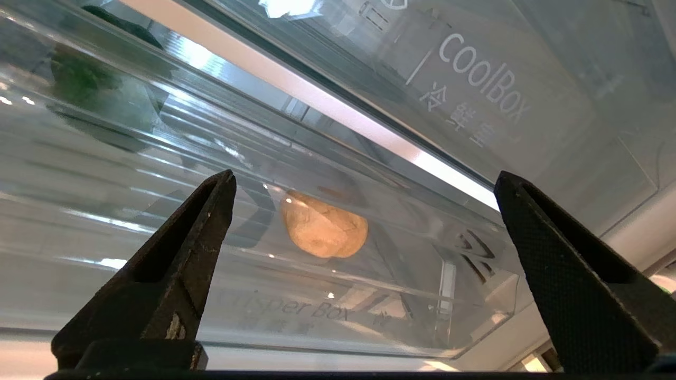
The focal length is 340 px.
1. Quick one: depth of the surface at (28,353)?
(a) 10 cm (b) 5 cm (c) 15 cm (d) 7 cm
(c) 15 cm
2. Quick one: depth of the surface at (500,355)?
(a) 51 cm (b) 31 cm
(b) 31 cm
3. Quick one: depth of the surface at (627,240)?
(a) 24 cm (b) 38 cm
(a) 24 cm
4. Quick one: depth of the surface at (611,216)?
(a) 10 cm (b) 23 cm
(b) 23 cm
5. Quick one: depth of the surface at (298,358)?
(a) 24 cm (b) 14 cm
(a) 24 cm
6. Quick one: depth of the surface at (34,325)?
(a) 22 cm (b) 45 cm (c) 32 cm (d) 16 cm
(d) 16 cm
